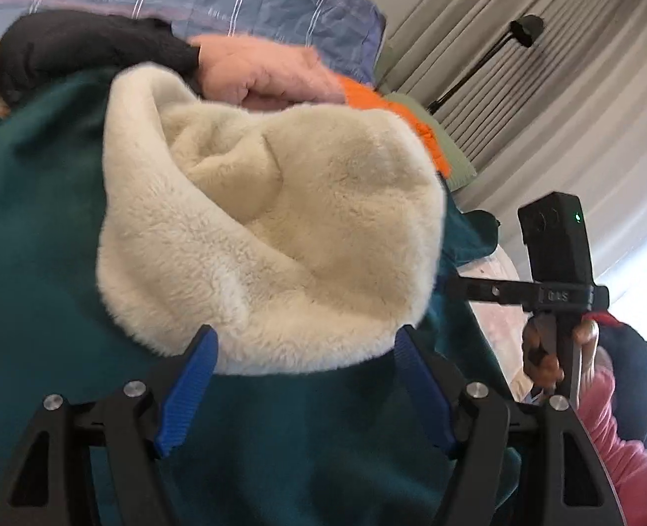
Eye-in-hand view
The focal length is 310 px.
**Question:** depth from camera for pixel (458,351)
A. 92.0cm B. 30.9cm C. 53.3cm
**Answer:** B

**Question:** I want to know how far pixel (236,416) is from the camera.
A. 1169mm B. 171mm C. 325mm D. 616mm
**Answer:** B

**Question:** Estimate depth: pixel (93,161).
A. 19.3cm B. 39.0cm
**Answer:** A

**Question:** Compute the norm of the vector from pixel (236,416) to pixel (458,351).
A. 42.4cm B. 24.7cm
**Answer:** B

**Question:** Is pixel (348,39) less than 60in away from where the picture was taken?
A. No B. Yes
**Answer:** B

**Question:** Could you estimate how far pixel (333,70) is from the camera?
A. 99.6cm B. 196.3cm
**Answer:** A

